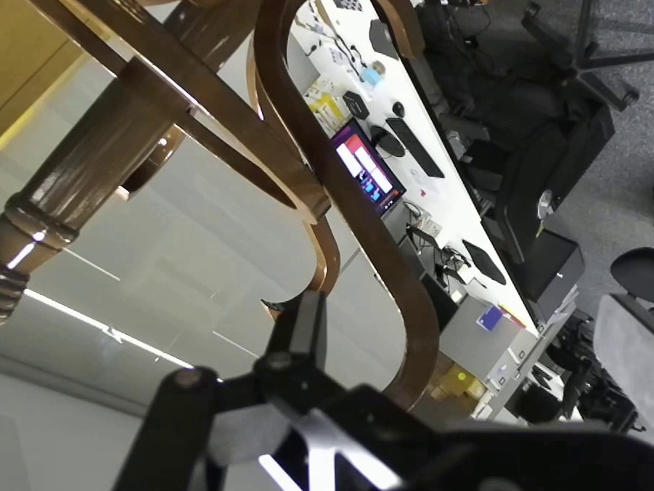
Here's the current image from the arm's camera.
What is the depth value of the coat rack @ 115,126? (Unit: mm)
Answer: 307 millimeters
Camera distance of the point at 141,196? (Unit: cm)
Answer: 255.8 centimeters
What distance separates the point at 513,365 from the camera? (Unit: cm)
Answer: 448.4 centimeters
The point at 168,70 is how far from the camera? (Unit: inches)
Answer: 8.5 inches
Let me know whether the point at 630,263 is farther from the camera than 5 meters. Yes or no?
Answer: no
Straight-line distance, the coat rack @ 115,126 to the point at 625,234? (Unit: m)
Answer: 3.670 meters
